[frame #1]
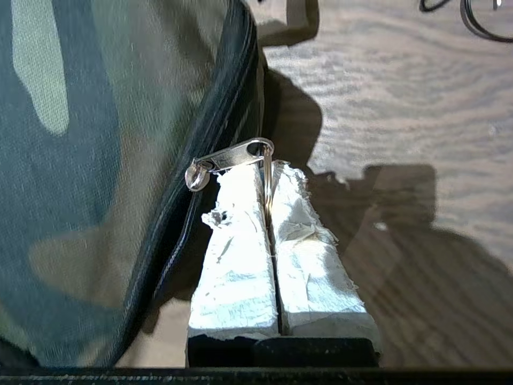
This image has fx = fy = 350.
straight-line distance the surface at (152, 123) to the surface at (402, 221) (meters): 0.226
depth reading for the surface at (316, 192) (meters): 0.296
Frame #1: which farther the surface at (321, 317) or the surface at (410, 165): surface at (410, 165)
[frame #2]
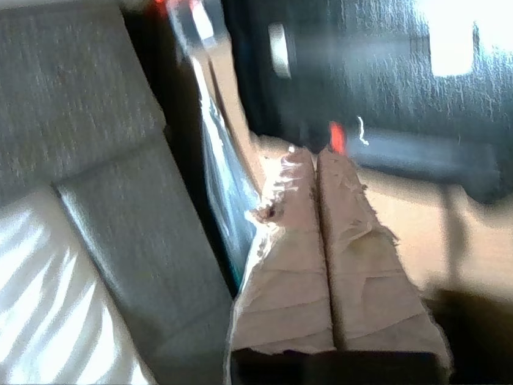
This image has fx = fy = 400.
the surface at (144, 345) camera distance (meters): 0.764
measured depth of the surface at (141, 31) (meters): 0.780
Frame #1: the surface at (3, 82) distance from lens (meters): 0.136
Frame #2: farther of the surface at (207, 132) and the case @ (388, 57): surface at (207, 132)
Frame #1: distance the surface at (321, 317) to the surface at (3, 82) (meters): 0.153
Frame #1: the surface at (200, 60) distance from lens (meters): 0.128
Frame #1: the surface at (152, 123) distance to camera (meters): 0.132
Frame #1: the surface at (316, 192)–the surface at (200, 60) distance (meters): 0.189
